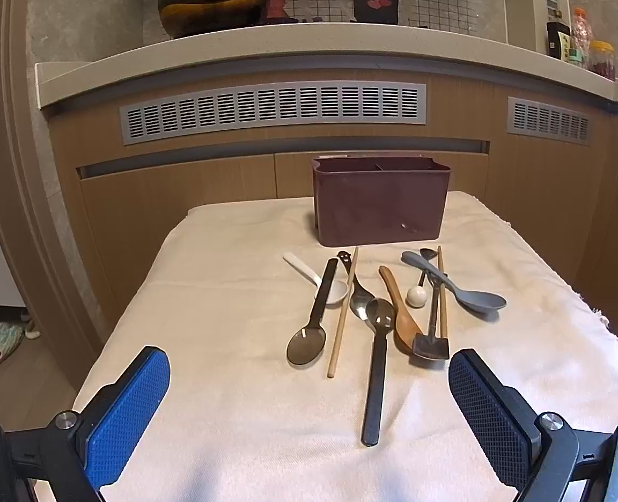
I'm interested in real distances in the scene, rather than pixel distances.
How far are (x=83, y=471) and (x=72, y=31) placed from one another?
3.040ft

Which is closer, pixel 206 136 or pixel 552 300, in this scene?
pixel 552 300

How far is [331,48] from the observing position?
1.579 ft

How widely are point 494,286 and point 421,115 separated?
0.369 metres

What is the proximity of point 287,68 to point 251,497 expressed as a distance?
59.1cm

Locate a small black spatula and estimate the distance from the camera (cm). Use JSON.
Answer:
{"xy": [431, 345], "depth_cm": 26.5}

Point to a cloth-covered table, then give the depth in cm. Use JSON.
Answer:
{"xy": [221, 425], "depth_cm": 20.9}

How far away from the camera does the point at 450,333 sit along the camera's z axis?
283mm

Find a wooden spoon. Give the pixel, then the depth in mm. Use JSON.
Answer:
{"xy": [399, 312], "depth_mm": 306}

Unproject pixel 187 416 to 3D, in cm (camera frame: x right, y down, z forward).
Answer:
(-9.1, 12.5, 21.4)

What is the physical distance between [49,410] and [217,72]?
1.019 m

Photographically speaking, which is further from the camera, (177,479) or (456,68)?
(456,68)

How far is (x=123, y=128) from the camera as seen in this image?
545 millimetres

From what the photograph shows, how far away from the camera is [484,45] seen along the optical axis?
18.38 inches

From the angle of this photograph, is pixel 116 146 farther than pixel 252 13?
No

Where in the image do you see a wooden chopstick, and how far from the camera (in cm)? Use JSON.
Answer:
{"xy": [343, 312], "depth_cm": 31.7}

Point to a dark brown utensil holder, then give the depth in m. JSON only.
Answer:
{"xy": [380, 202], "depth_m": 0.415}

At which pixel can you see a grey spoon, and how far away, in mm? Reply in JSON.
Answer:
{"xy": [481, 301], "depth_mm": 306}

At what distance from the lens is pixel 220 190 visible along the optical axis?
617mm

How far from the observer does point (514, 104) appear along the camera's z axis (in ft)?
1.777

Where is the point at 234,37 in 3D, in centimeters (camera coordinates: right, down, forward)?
(-12.6, -36.0, 46.4)

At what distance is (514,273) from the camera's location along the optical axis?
0.351 meters

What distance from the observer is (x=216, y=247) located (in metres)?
0.454
